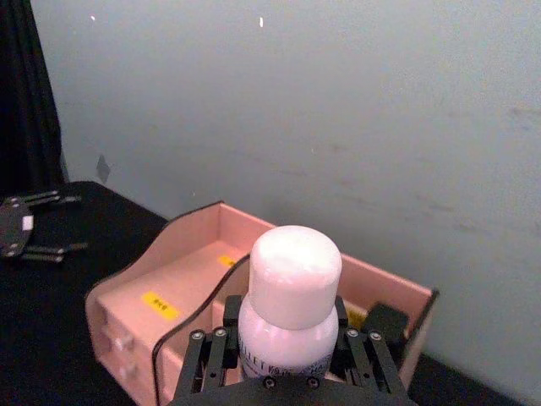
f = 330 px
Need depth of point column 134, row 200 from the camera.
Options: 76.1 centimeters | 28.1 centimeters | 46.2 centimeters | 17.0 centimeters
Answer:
76.1 centimeters
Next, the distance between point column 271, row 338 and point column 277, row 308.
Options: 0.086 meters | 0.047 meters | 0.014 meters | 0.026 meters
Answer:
0.014 meters
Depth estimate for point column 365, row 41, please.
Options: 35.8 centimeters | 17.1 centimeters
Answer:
35.8 centimeters
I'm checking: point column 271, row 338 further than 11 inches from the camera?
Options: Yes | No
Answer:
No
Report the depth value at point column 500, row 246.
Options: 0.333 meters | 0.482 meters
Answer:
0.333 meters
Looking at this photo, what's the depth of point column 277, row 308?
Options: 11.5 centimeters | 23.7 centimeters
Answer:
11.5 centimeters
